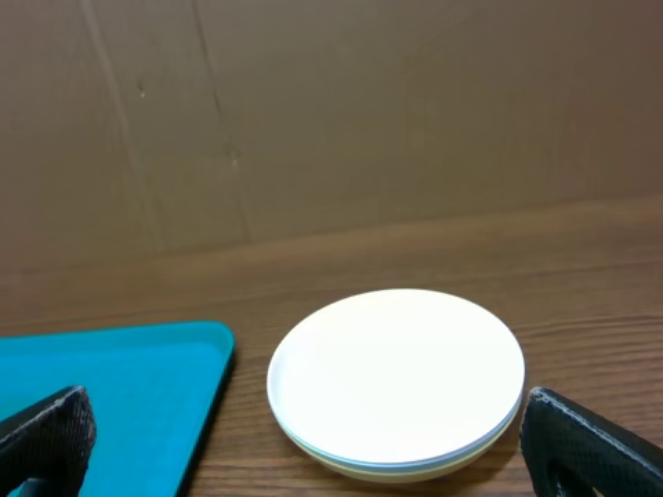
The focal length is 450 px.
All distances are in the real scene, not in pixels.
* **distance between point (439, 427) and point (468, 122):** 0.40 m
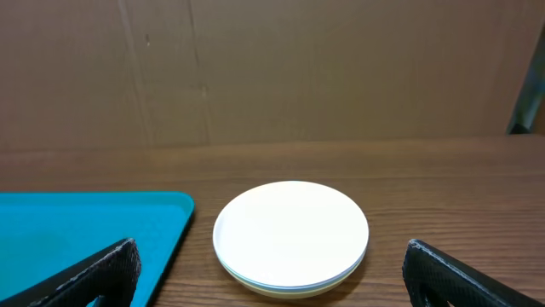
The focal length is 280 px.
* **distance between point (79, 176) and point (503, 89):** 0.88 m
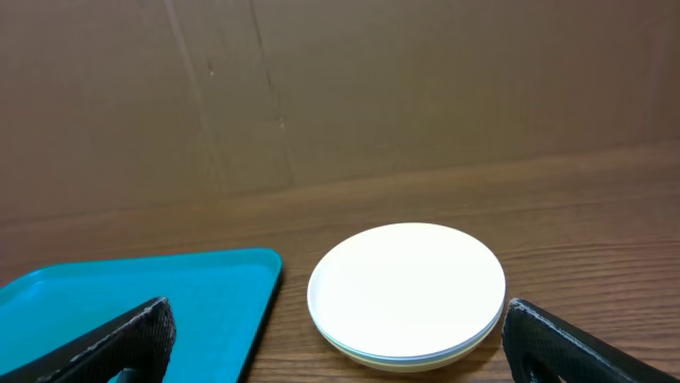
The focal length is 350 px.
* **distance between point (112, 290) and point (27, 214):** 0.51 m
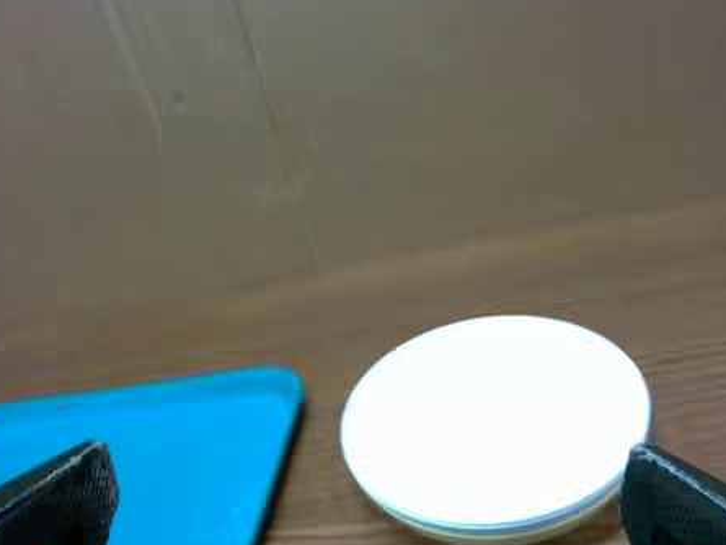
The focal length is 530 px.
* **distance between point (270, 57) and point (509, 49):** 0.25 m
